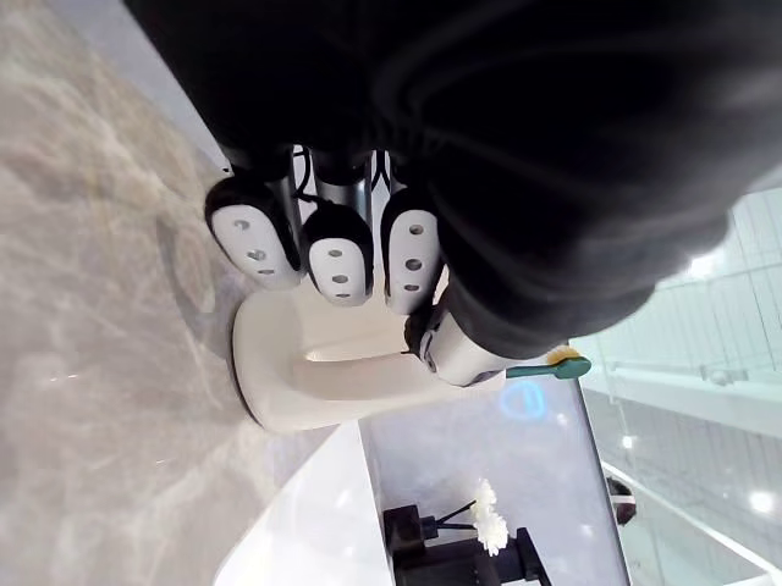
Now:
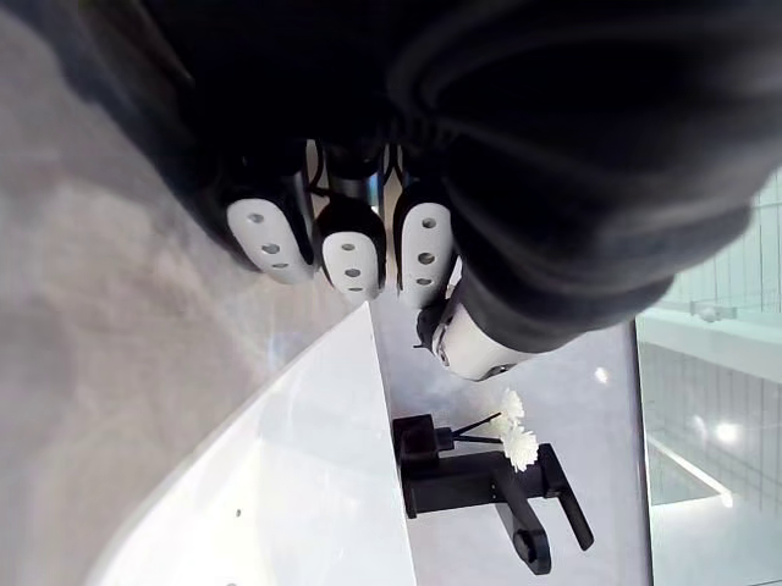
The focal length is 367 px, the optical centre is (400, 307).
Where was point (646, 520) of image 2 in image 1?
out of view
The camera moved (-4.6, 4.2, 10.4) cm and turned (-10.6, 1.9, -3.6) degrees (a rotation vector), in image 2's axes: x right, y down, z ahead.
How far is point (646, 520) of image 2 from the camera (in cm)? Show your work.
Match in image 1: out of view, so can't triangulate
Depth by eye ≈ 51.0 cm
